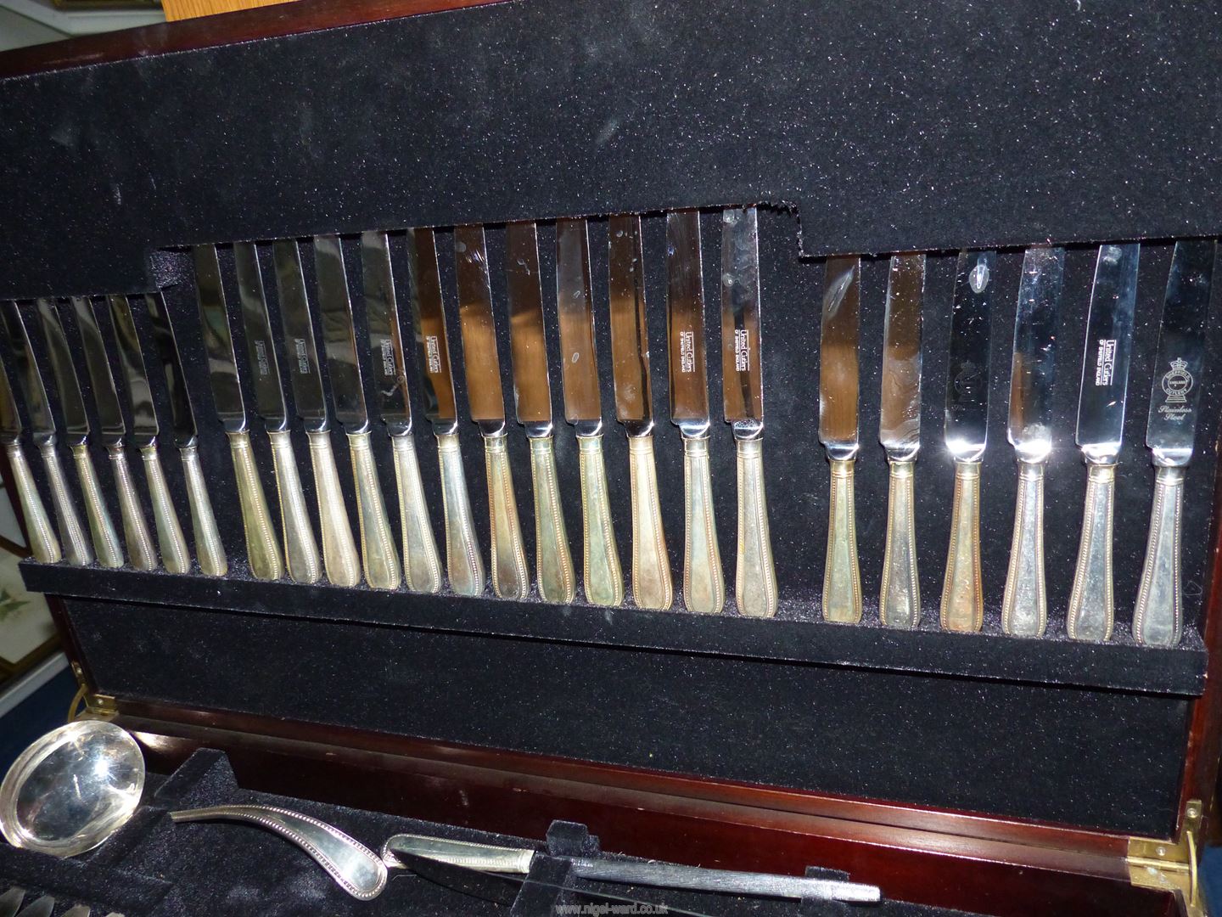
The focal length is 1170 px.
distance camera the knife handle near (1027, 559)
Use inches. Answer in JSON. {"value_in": 24.2}
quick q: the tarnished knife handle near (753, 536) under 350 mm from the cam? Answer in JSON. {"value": false}
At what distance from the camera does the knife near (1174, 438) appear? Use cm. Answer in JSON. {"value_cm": 57.5}
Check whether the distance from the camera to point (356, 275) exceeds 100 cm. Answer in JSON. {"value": false}
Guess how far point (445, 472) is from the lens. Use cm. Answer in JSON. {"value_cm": 69.6}
